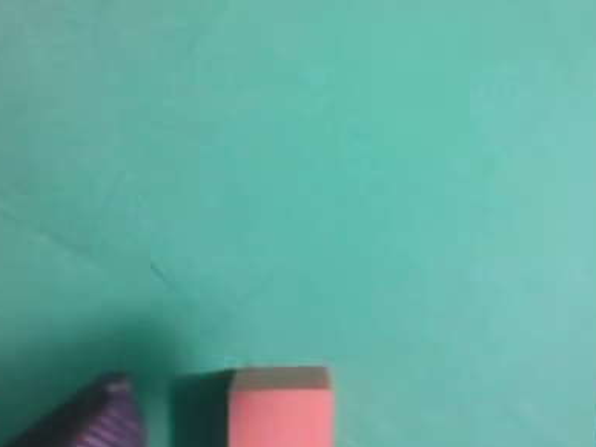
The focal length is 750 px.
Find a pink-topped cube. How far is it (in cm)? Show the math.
Location: (281, 407)
Edge pixels: (229, 430), (332, 430)
Apparent size = 332 − 229 = 103 px
Real size ≈ 3.0 cm
Depth = focal length × real size / apparent size = 750 × 3.0 / 103 = 21.8 cm
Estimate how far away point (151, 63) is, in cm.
23.5
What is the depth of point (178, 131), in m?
0.24
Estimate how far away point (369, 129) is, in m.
0.24
